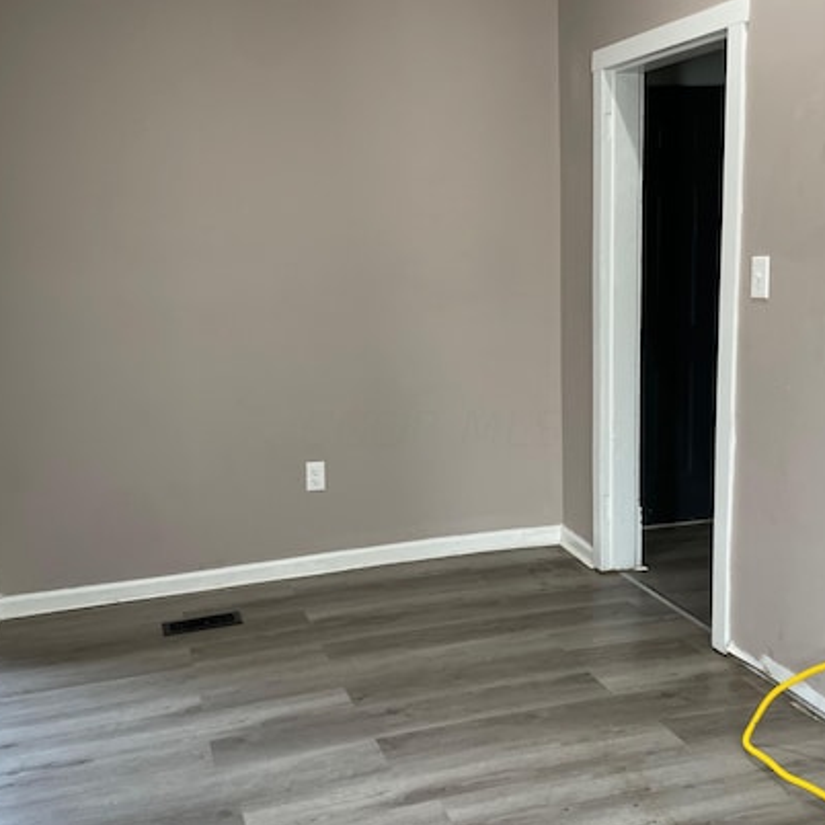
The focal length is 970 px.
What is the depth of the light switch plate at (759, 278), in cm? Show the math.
Edge pixels: (760, 255), (759, 300)
Physical span ≈ 13.0 cm
Span in pixels = √((760 - 759)² + (300 - 255)²) = 45 px
Depth = focal length × physical span / span in pixels = 970 × 13.0 / 45 = 280.2 cm
